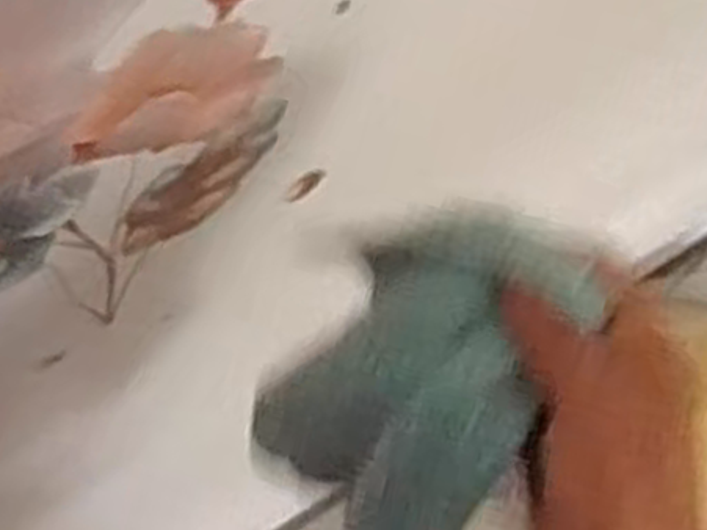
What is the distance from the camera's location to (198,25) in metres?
0.385

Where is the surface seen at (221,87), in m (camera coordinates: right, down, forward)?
(-0.047, -0.062, 0.427)

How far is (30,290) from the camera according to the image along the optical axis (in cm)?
47.2

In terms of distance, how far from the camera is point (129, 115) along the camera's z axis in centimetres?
40.5

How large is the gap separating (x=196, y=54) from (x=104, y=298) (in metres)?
0.160

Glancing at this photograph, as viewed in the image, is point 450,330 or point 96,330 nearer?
point 450,330

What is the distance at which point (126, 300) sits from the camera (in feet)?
1.764

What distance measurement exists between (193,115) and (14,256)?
3.21 inches

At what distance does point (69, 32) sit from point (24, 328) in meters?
0.187

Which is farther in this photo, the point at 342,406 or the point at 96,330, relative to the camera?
the point at 96,330

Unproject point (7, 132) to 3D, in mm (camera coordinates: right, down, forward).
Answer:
(-105, -40, 366)

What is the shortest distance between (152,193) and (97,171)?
4.6 cm

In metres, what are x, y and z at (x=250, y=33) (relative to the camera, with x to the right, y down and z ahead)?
(-0.035, -0.078, 0.410)

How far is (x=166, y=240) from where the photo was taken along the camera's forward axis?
1.696ft

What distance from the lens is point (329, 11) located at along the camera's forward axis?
1.424 feet

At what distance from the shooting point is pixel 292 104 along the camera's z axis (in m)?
0.476

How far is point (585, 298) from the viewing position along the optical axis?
40.5 cm

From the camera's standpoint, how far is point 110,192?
0.441m

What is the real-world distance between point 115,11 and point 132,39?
1.9cm

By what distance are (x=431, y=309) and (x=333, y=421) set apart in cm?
6.6
